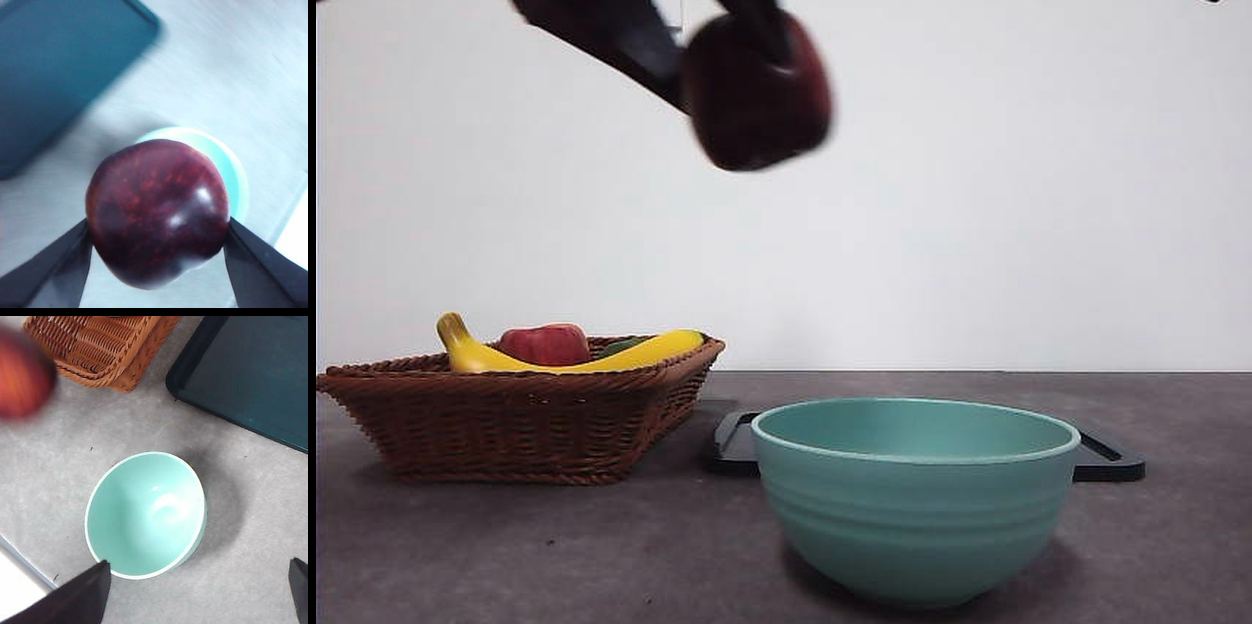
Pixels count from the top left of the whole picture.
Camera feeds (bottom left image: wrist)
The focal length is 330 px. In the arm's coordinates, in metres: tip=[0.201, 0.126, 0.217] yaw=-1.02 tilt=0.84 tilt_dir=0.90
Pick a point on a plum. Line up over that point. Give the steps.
Plum: at (0, 371)
Going straight down, the gripper lands at: (276, 606)
Error right in the image ~ -0.097 m
Error up in the image ~ 0.097 m
Image right, in the arm's axes = (cos(yaw), sin(yaw)) = (cos(-1.02), sin(-1.02)) = (0.523, -0.852)
Image up, in the arm's axes = (-sin(yaw), cos(yaw)) = (0.852, 0.523)
Move = error right * image right + error up * image up = -0.097 * (0.523, -0.852) + 0.097 * (0.852, 0.523) = (0.032, 0.133) m
Target = tip + move = (0.201, 0.126) + (0.032, 0.133) = (0.233, 0.259) m
Length of the move = sqrt(0.032**2 + 0.133**2) = 0.137 m
Lined up before moving (within 0.02 m)? 0.137 >= 0.02, so no
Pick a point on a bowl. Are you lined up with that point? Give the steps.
Bowl: at (146, 514)
Going straight down, the gripper lands at: (276, 606)
Error right in the image ~ -0.121 m
Error up in the image ~ 0.088 m
Image right, in the arm's axes = (cos(yaw), sin(yaw)) = (cos(-1.02), sin(-1.02)) = (0.523, -0.852)
Image up, in the arm's axes = (-sin(yaw), cos(yaw)) = (0.852, 0.523)
Move = error right * image right + error up * image up = -0.121 * (0.523, -0.852) + 0.088 * (0.852, 0.523) = (0.012, 0.149) m
Target = tip + move = (0.201, 0.126) + (0.012, 0.149) = (0.213, 0.275) m
Length of the move = sqrt(0.012**2 + 0.149**2) = 0.149 m
Lined up (within 0.02 m)? 0.149 >= 0.02, so no
